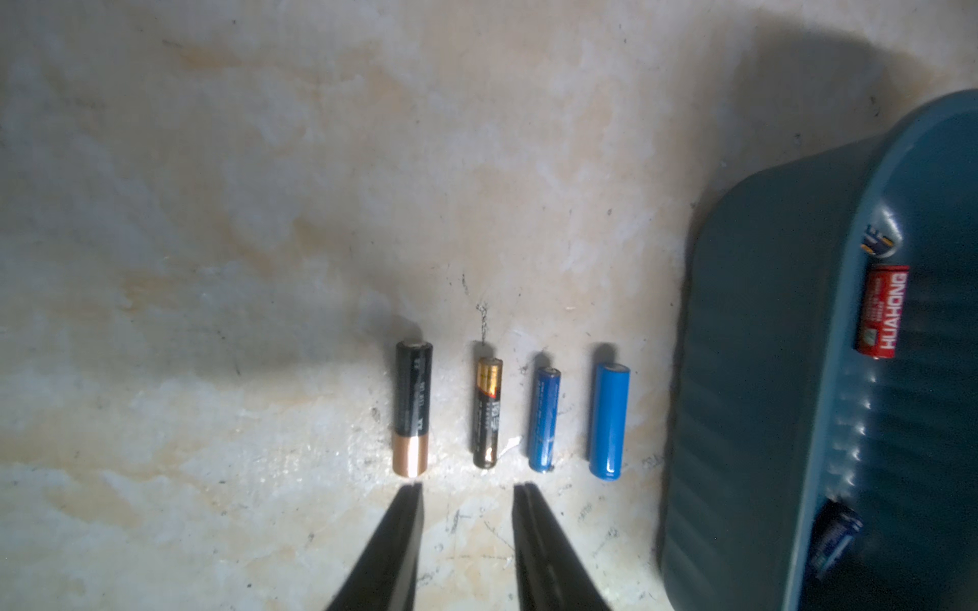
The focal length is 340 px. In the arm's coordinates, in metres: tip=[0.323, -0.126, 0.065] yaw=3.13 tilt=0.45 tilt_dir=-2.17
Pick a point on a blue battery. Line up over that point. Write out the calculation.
Blue battery: at (609, 418)
Going straight down, the gripper lands at: (447, 421)
Gap right in the image ≈ 0.069 m
Gap up in the image ≈ -0.001 m
Image right, in the arm's axes = (cos(yaw), sin(yaw)) = (cos(3.13), sin(3.13)) = (-1.000, 0.012)
Image up, in the arm's axes = (-sin(yaw), cos(yaw)) = (-0.012, -1.000)
Move = gap right × image right + gap up × image up = 0.069 × (-1.000, 0.012) + (-0.001) × (-0.012, -1.000) = (-0.069, 0.002) m
Target = tip + move = (0.323, -0.126) + (-0.069, 0.002) = (0.254, -0.124) m
Length of the move = √((-0.069)² + 0.002²) = 0.069 m
Lined up before moving (within 0.02 m)? 0.069 ≥ 0.02, so no
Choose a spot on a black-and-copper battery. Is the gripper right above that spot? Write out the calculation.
Black-and-copper battery: at (412, 401)
Going straight down, the gripper lands at: (447, 421)
Gap right in the image ≈ -0.015 m
Gap up in the image ≈ 0.014 m
Image right, in the arm's axes = (cos(yaw), sin(yaw)) = (cos(3.13), sin(3.13)) = (-1.000, 0.012)
Image up, in the arm's axes = (-sin(yaw), cos(yaw)) = (-0.012, -1.000)
Move = gap right × image right + gap up × image up = -0.015 × (-1.000, 0.012) + 0.014 × (-0.012, -1.000) = (0.015, -0.014) m
Target = tip + move = (0.323, -0.126) + (0.015, -0.014) = (0.338, -0.140) m
Length of the move = √(0.015² + (-0.014)²) = 0.021 m
Lined up (within 0.02 m)? 0.021 ≥ 0.02, so no
